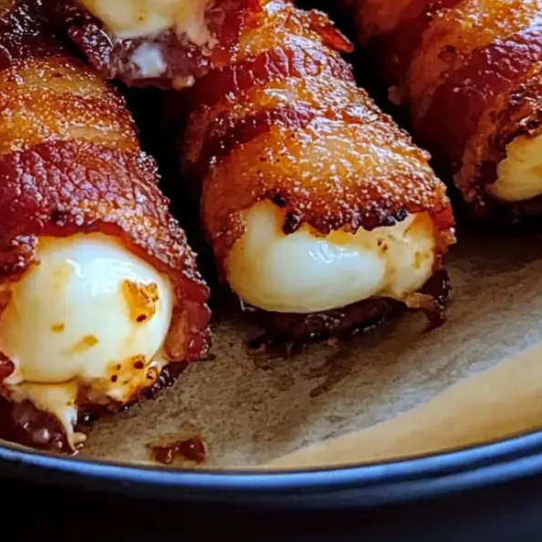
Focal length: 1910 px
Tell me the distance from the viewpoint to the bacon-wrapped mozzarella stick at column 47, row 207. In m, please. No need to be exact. Roughly 0.24 metres.
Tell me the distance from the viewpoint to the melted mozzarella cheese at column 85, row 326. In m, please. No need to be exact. Roughly 0.23 metres.
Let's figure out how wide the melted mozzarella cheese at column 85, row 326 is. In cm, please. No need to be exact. Looks like 2 centimetres.
